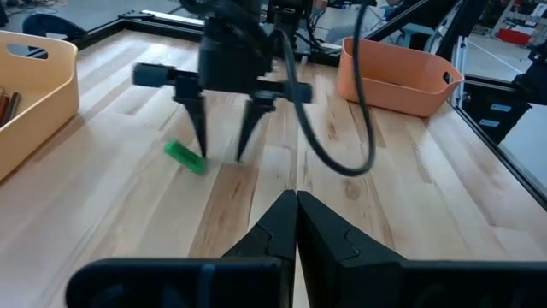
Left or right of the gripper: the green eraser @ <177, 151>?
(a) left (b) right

(a) left

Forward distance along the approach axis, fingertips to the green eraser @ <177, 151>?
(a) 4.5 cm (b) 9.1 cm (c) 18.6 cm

(c) 18.6 cm

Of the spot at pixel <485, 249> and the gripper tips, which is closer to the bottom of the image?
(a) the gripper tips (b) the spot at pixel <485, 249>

(b) the spot at pixel <485, 249>

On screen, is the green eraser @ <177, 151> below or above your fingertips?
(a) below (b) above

(b) above

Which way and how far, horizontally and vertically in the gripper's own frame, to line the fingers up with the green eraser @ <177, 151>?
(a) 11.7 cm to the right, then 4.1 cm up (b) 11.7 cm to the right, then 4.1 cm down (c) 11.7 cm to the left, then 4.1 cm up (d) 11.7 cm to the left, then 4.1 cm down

(d) 11.7 cm to the left, then 4.1 cm down

